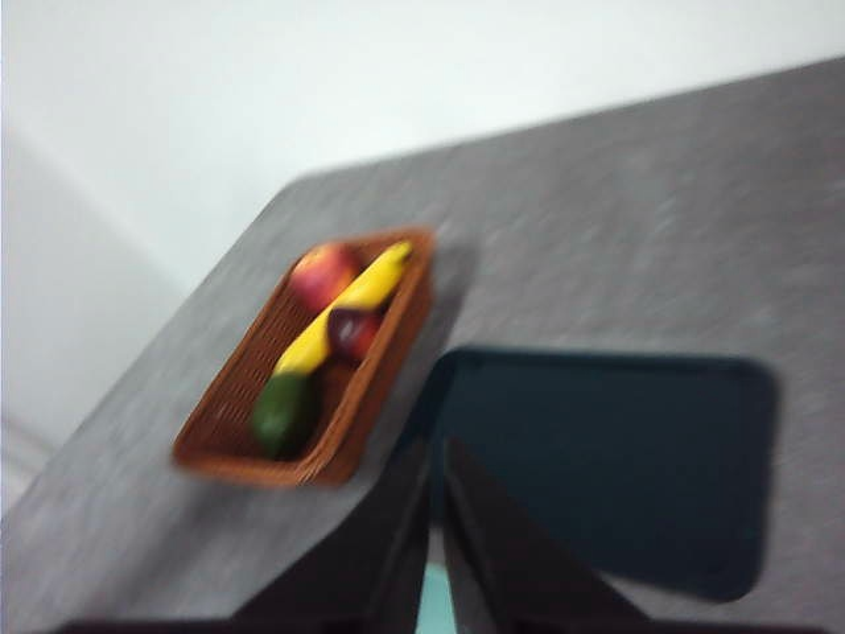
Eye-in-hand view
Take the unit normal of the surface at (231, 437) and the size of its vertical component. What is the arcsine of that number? 14 deg
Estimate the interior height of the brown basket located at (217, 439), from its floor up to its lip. 5.9 cm
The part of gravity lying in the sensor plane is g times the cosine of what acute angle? 36 deg
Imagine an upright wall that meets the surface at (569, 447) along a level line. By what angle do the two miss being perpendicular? 0 deg
